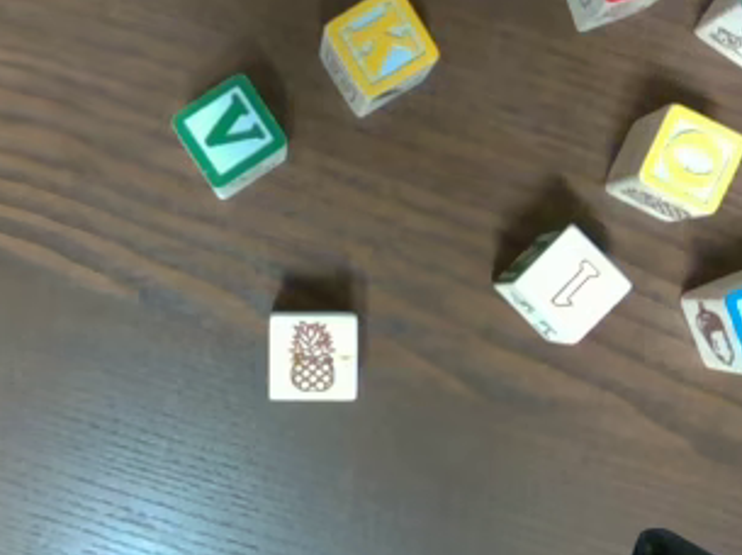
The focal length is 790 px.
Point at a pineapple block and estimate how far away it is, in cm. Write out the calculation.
Pixel: (312, 373)
Endpoints: (271, 356), (356, 356)
Size in pixels = 356 − 271 = 85 px
Physical size ≈ 2.9 cm
Depth = focal length × physical size / size in pixels = 790 × 2.9 / 85 = 27.0 cm
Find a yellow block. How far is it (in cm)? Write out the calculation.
Pixel: (696, 149)
Endpoints: (671, 201), (711, 120)
Size in pixels = √((711 − 671)² + (201 − 120)²) = 90 px
Physical size ≈ 3.1 cm
Depth = focal length × physical size / size in pixels = 790 × 3.1 / 90 = 27.2 cm
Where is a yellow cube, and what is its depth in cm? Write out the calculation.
Pixel: (378, 45)
Endpoints: (334, 76), (421, 24)
Size in pixels = √((421 − 334)² + (76 − 24)²) = 101 px
Physical size ≈ 3.4 cm
Depth = focal length × physical size / size in pixels = 790 × 3.4 / 101 = 26.6 cm
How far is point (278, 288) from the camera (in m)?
0.30
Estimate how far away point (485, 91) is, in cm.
30.0
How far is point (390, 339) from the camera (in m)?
0.30
